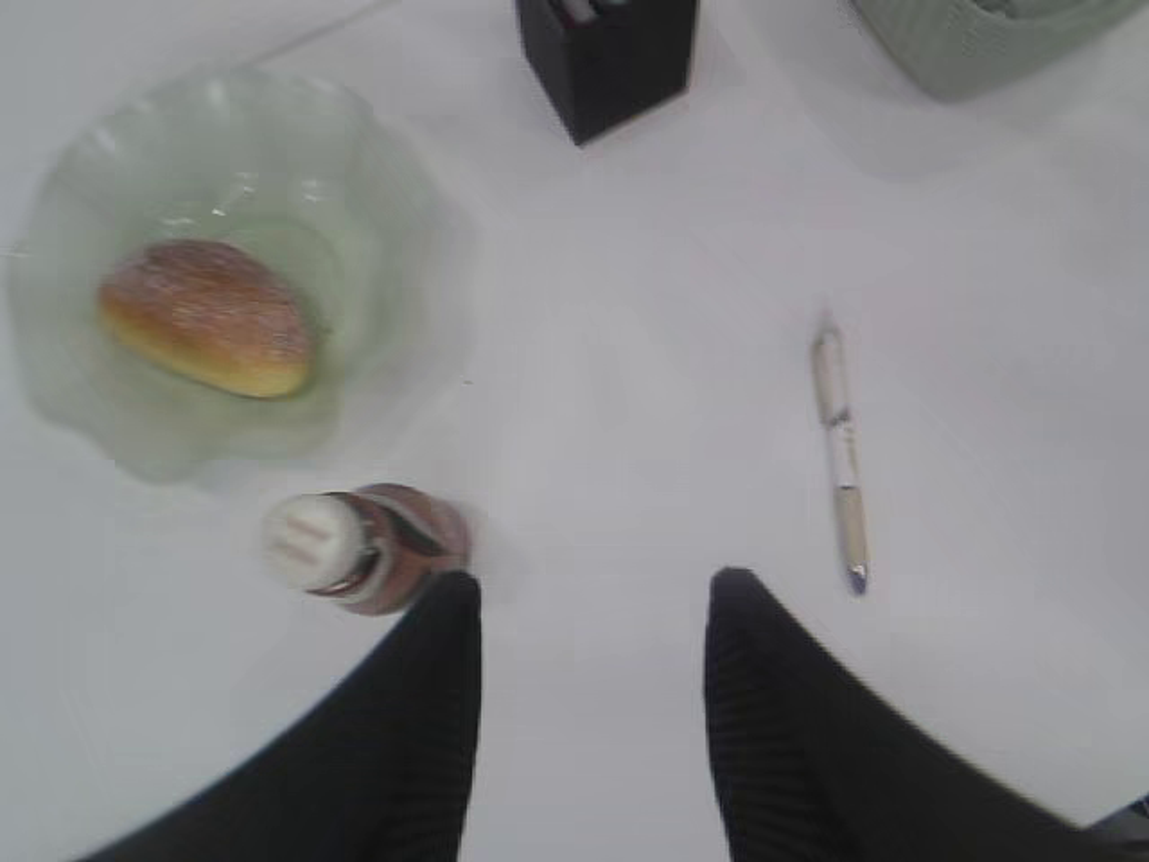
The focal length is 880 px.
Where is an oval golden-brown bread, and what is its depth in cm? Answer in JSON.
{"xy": [198, 306], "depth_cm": 42.7}
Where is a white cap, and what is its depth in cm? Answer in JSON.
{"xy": [313, 534], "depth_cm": 29.7}
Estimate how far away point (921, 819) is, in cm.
6.6
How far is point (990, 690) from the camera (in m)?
0.43
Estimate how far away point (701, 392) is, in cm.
46.8
